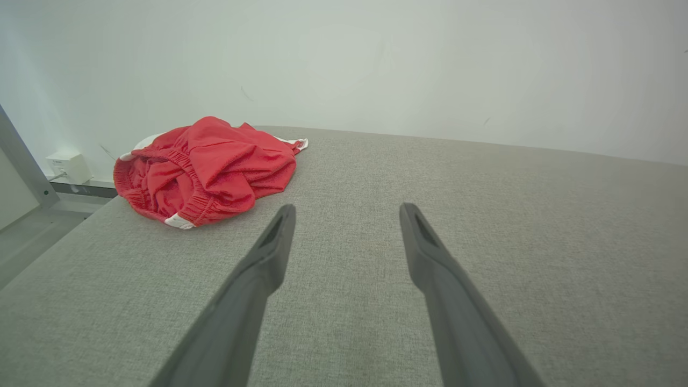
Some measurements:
Can you tell me whether the small white box located at column 67, row 163 or the garment located at column 194, row 175 is closer to the camera?
Options: the small white box | the garment
-> the garment
How far does the garment located at column 194, row 175 extend at its longest?
Options: 22 cm | 37 cm | 13 cm | 64 cm
-> 22 cm
